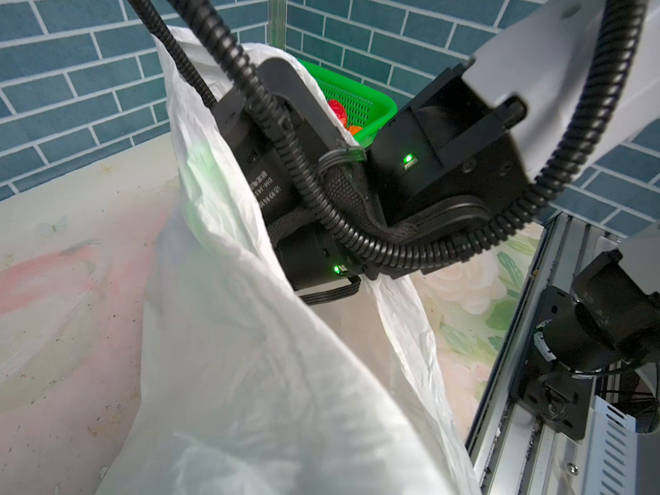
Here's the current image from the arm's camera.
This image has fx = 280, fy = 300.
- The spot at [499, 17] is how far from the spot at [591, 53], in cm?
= 53.0
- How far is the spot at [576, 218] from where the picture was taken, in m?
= 0.589
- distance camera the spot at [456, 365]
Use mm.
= 361
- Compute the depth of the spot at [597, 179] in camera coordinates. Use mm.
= 550
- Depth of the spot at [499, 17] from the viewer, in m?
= 0.517
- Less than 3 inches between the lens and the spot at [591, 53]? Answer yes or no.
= No
